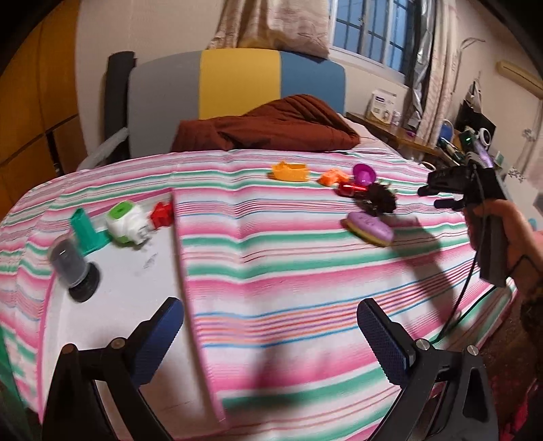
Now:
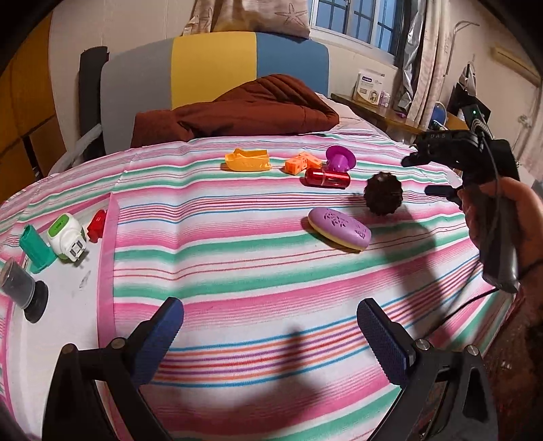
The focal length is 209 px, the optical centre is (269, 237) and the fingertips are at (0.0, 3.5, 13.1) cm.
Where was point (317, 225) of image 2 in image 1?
[354, 225]
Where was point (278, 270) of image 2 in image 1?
[328, 256]
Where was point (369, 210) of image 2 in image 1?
[389, 216]
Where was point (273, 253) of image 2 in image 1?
[323, 244]
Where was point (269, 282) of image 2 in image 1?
[323, 264]
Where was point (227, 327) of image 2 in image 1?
[296, 295]
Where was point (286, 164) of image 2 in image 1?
[322, 177]
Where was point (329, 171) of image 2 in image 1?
[356, 184]
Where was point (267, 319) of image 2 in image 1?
[326, 289]
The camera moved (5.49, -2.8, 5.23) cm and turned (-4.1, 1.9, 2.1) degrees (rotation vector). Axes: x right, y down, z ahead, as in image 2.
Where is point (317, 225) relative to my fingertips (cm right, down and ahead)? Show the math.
Match in image 1: (354, 225)
Lens distortion: too large to triangulate
Estimated depth ≈ 21.8 cm
Right of the camera ≈ 5.2 cm
Down from the camera ≈ -1.3 cm
Offset = (right, down, depth) − fingertips = (5.2, -1.3, 21.8) − (0.0, 3.5, 13.1) = (5.2, -4.8, 8.7) cm
Between the fingers? no
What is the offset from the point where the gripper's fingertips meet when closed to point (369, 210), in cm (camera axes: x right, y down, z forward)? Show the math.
Match in image 1: (389, 216)
Lens distortion: too large to triangulate
Estimated depth ≈ 27.7 cm
Right of the camera ≈ 14.5 cm
Down from the camera ≈ -3.9 cm
Offset = (right, down, depth) − fingertips = (14.5, -3.9, 27.7) − (0.0, 3.5, 13.1) = (14.5, -7.4, 14.6) cm
Between the fingers? no
